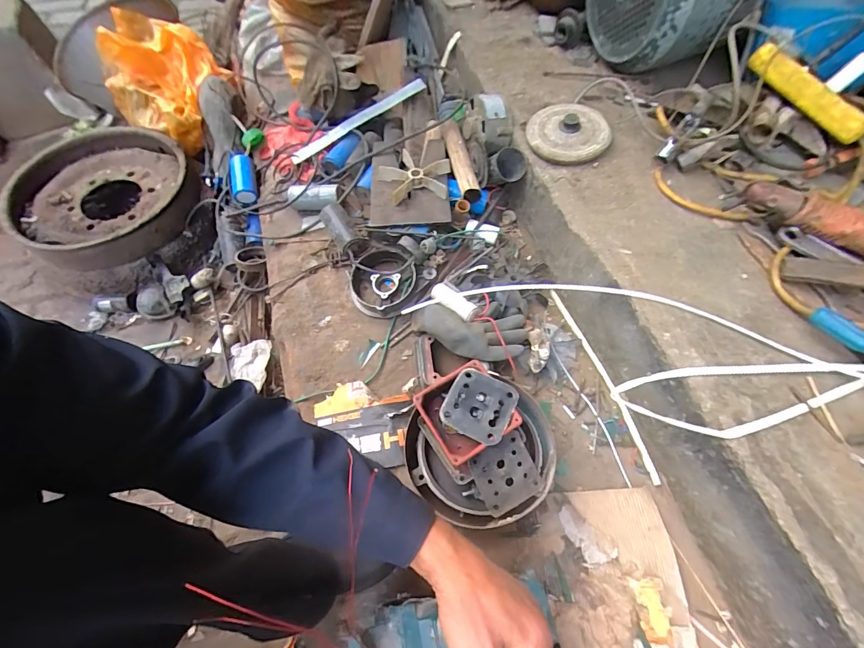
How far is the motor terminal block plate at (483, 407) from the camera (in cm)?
50.9
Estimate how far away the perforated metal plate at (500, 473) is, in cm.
49.2
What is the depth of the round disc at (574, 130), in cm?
68.3
